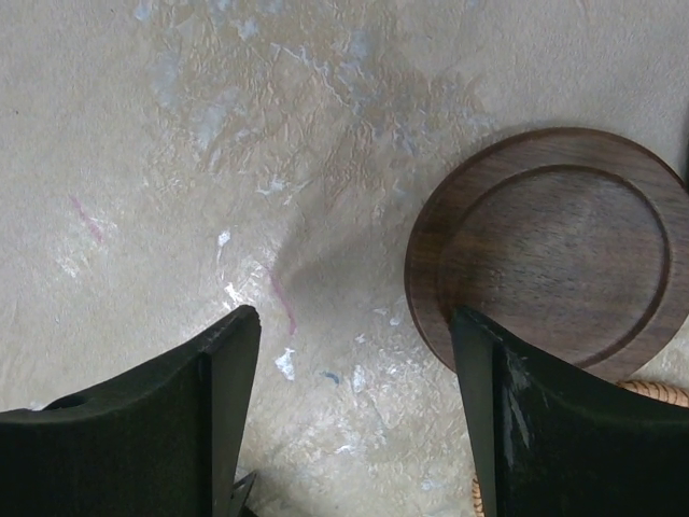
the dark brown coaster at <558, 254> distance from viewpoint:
5.6 in
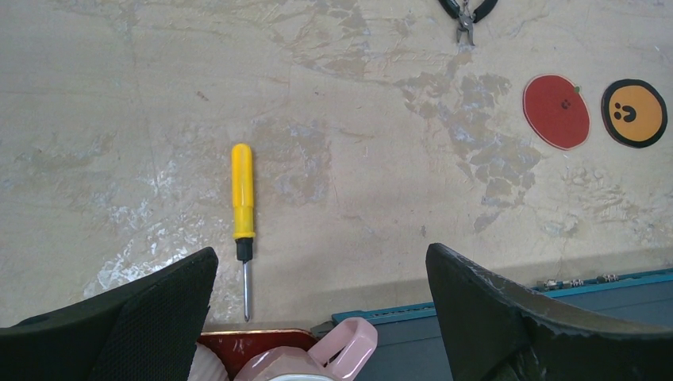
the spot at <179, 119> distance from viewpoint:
11.8 in
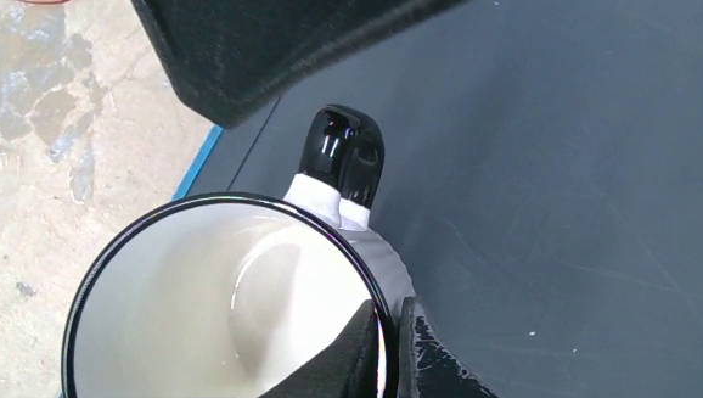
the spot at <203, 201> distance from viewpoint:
5.7 in
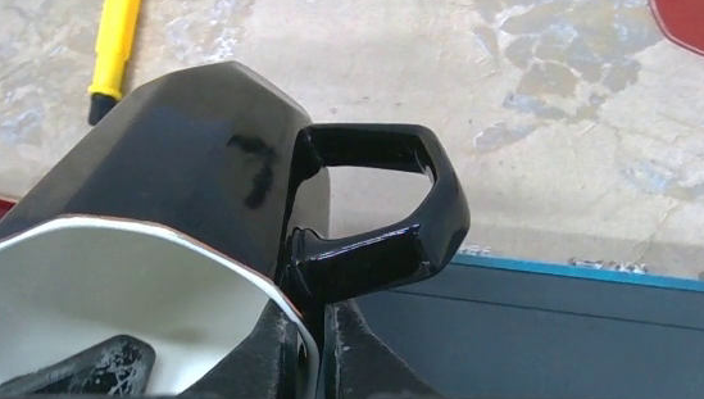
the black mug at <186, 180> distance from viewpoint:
4.6 in
